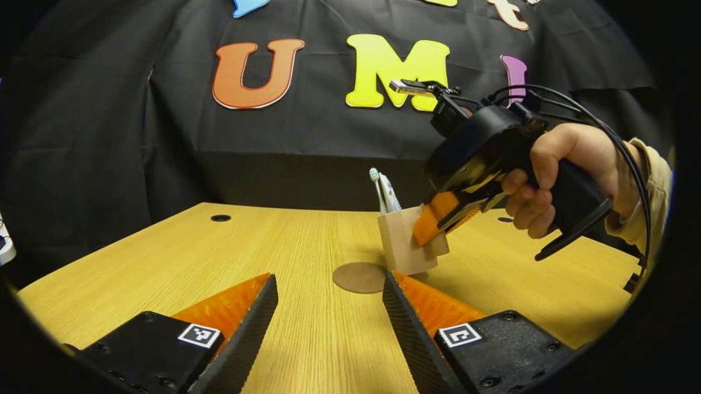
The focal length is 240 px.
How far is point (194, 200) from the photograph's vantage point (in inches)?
24.54

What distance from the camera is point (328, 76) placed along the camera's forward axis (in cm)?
59.3

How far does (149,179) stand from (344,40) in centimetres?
79.6

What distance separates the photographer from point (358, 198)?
2.232 ft

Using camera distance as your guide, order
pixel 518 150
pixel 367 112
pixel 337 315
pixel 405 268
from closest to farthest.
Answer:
pixel 518 150, pixel 337 315, pixel 405 268, pixel 367 112

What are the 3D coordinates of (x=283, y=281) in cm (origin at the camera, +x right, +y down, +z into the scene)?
(-8.8, 13.2, 29.0)

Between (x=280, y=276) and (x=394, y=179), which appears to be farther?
(x=394, y=179)

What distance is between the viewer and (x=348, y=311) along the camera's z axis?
0.24m

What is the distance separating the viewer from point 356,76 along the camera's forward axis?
1.953ft

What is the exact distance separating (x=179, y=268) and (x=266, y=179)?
0.42 metres

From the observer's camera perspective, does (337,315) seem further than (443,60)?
No

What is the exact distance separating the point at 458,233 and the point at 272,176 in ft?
1.72

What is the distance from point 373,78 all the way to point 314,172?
0.36 metres

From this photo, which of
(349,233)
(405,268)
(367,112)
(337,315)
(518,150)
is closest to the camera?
(518,150)

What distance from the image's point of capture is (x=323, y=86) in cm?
59.6

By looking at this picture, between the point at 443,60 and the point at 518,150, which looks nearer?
the point at 518,150

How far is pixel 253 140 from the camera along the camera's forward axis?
593 millimetres

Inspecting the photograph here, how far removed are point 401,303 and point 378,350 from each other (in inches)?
4.71

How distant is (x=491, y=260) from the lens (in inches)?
14.28

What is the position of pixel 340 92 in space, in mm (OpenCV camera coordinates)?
(-24, -338, 604)

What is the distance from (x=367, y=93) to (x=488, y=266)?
0.58m

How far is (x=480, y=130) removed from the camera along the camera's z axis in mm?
144

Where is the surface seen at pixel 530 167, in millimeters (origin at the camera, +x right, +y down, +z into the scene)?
(176, -28, 175)
